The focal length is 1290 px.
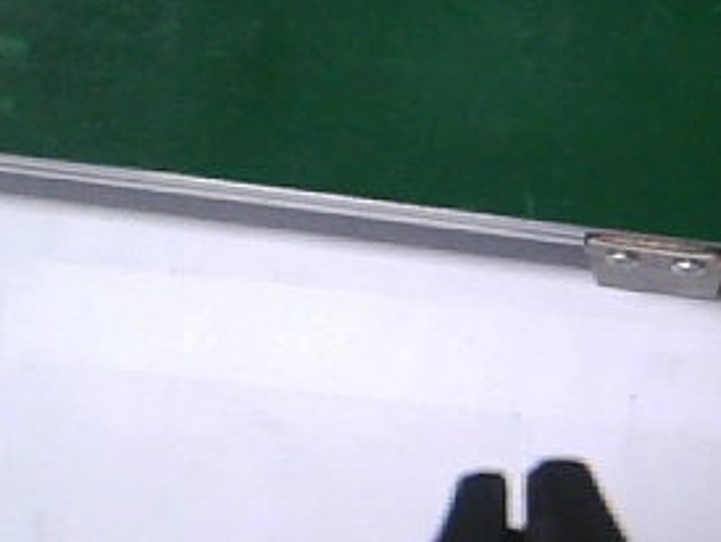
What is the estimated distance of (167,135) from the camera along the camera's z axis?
32.0cm

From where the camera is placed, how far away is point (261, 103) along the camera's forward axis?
0.32 metres

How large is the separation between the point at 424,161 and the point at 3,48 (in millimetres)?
110

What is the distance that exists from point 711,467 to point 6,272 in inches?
8.39

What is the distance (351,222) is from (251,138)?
0.03 m

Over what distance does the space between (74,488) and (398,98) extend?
0.16m

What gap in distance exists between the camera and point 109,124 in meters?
0.32

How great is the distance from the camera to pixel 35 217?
0.40 meters

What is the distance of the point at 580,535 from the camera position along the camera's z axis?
0.10m

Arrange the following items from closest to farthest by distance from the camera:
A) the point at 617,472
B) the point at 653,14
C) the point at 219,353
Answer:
the point at 653,14 < the point at 617,472 < the point at 219,353

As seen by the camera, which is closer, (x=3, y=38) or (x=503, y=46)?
(x=503, y=46)

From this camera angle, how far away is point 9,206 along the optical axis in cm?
40.4

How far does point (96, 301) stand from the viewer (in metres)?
0.39

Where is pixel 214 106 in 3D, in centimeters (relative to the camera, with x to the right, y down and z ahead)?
(-3.5, -4.0, 31.9)

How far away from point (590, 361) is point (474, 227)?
0.08m

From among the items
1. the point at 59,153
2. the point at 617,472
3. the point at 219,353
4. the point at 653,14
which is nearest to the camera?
the point at 653,14

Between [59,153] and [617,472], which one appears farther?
[617,472]

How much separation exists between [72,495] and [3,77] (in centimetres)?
12.5

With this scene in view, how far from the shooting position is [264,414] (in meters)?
0.38

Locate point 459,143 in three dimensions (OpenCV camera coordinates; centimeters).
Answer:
(2.3, -3.0, 30.5)

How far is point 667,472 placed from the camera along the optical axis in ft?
1.16

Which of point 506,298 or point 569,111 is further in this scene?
point 506,298

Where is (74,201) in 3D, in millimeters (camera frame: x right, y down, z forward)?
(-84, -21, 399)
